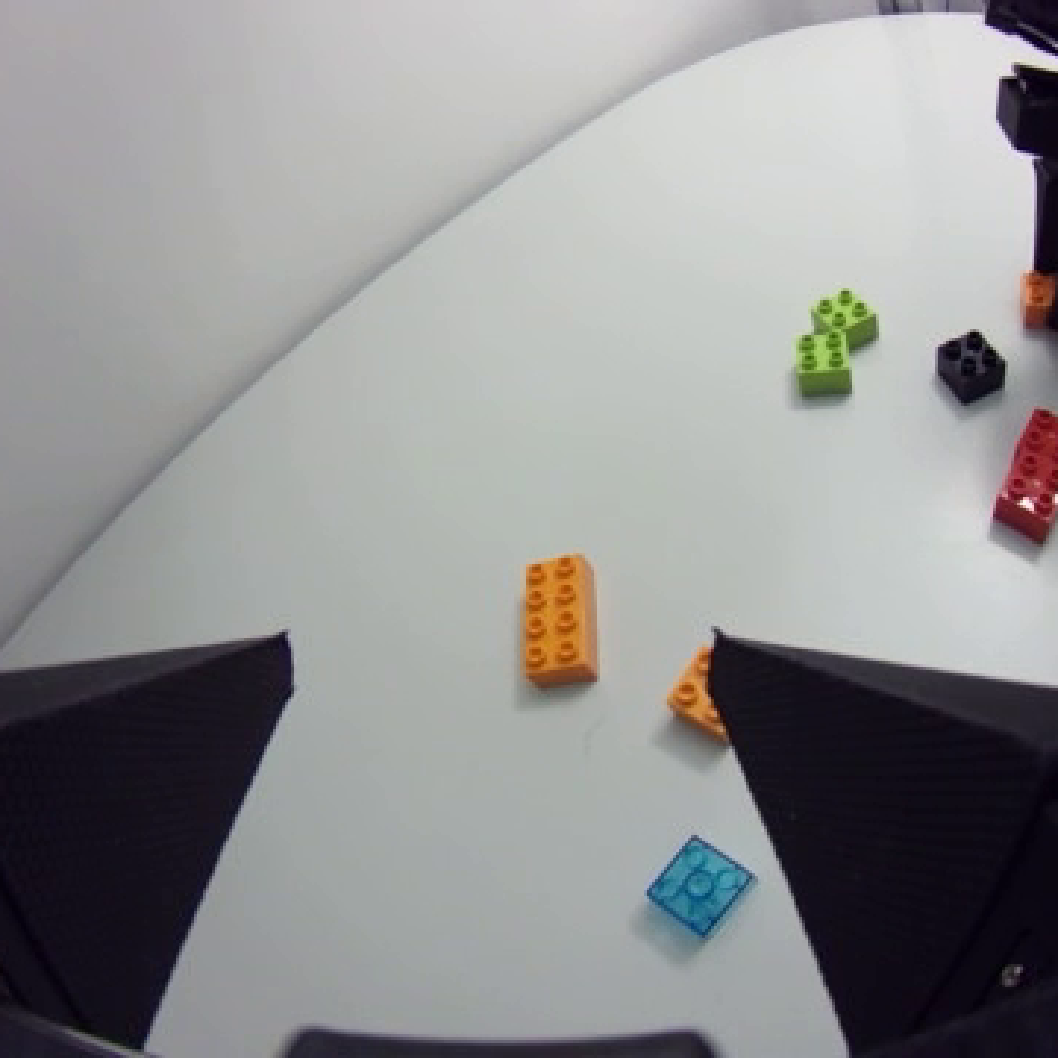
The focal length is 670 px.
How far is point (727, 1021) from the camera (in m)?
0.18
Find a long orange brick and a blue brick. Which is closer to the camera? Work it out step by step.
Long orange brick: at (562, 615), depth ≈ 31.8 cm
Blue brick: at (697, 886), depth ≈ 21.3 cm
Compare the depths: 21.3 < 31.8
Closer to the camera: blue brick
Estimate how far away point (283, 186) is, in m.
0.63
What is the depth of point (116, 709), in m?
0.06
